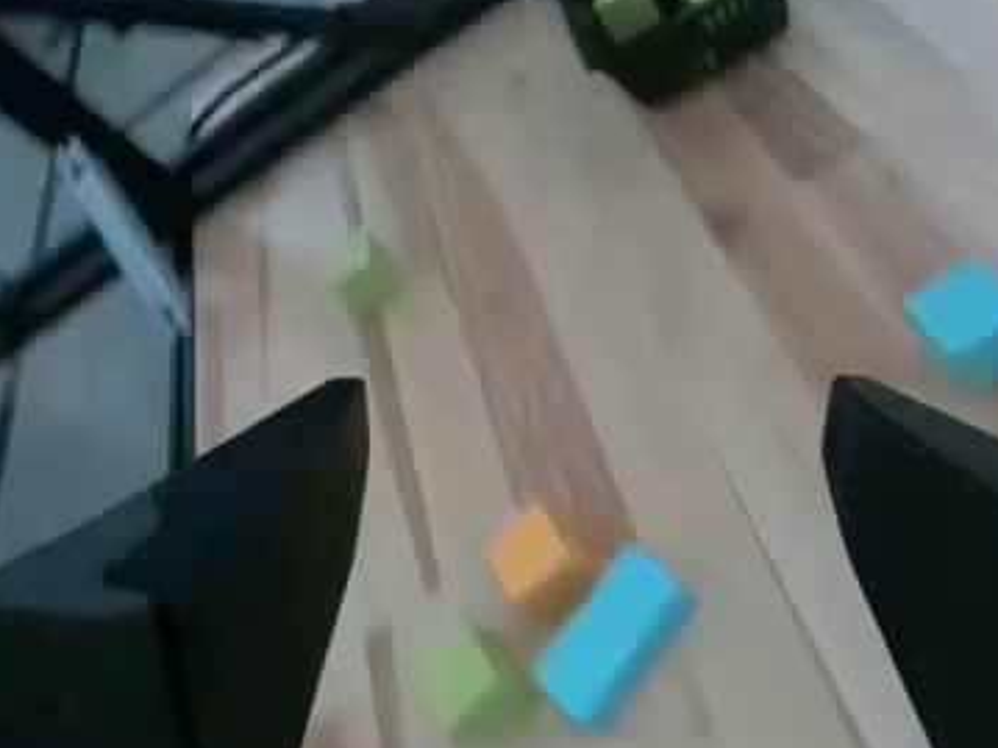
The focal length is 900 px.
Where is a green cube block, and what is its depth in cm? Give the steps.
Location: (365, 268)
Opposite edges: (340, 251), (391, 302)
Size in the image = sqrt((391 - 340)**2 + (302 - 251)**2) = 72 px
Actual size ~ 4.1 cm
Distance from the camera = focal length * actual size / size in the image = 900 * 4.1 / 72 = 51.2 cm
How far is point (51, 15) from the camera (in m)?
0.558
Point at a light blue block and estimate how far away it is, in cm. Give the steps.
Location: (599, 657)
Opposite edges: (563, 704), (663, 570)
Size in the image = sqrt((663 - 563)**2 + (704 - 570)**2) = 167 px
Actual size ~ 5.9 cm
Distance from the camera = focal length * actual size / size in the image = 900 * 5.9 / 167 = 31.8 cm
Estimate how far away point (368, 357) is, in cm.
50.0
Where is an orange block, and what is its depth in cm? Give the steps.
Location: (543, 568)
Opposite edges: (504, 529), (572, 603)
Size in the image = sqrt((572 - 504)**2 + (603 - 529)**2) = 100 px
Actual size ~ 3.8 cm
Distance from the camera = focal length * actual size / size in the image = 900 * 3.8 / 100 = 34.2 cm
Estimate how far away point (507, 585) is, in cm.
34.0
